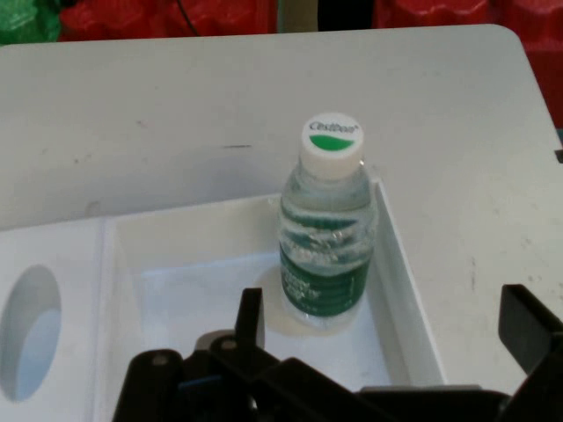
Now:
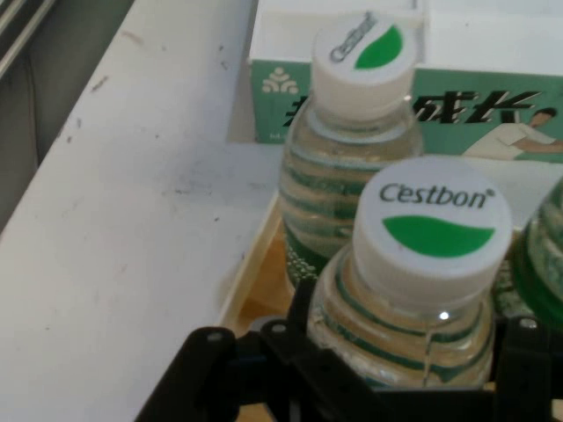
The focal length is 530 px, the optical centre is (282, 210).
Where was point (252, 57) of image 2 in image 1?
out of view
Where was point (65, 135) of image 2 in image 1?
out of view
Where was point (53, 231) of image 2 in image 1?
out of view
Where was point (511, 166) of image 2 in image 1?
out of view
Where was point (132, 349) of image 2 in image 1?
out of view
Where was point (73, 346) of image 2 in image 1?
out of view
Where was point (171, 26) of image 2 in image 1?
out of view
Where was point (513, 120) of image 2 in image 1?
out of view
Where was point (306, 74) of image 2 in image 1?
out of view
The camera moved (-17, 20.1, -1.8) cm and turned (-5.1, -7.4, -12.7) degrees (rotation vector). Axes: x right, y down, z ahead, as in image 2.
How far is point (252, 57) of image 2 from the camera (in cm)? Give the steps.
In image 1: out of view, so can't triangulate
Depth by eye ≈ 32.1 cm
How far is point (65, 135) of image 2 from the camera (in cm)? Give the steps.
In image 1: out of view, so can't triangulate
Depth by eye ≈ 39.6 cm
